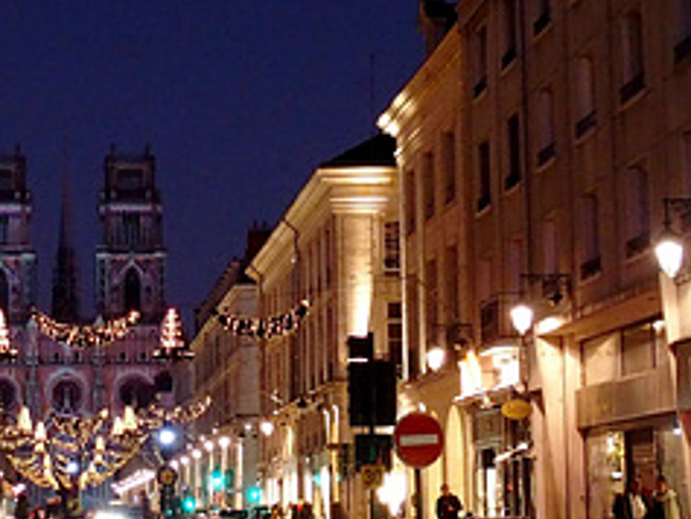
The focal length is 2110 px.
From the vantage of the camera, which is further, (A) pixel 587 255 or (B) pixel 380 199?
(B) pixel 380 199

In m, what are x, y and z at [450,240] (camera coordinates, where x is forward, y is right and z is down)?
(56.41, 2.78, -0.51)

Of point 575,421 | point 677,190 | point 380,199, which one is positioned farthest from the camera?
point 380,199

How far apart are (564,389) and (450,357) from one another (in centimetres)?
1056

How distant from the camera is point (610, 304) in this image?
133ft

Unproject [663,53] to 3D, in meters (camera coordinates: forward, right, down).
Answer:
(37.47, 5.56, -3.61)

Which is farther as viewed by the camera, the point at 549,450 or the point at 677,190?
the point at 549,450

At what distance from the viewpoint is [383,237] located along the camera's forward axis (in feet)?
249

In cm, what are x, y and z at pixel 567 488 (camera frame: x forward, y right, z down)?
(4517, 467, 485)

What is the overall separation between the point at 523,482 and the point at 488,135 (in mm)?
8518

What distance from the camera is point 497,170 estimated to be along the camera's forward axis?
50.6m

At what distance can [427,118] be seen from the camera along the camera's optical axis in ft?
197

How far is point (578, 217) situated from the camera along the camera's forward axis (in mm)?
43296

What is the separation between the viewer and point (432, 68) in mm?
57393

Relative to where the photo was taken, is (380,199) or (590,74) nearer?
(590,74)

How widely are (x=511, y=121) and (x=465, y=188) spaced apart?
195 inches

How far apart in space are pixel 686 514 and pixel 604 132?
768 cm

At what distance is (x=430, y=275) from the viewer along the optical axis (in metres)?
59.8

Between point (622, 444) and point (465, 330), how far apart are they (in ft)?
38.0

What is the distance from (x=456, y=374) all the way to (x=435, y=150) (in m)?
7.07

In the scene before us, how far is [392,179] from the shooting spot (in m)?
76.3

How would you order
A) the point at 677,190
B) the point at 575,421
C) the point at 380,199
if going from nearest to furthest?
the point at 677,190 → the point at 575,421 → the point at 380,199

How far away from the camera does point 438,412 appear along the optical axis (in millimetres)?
59107
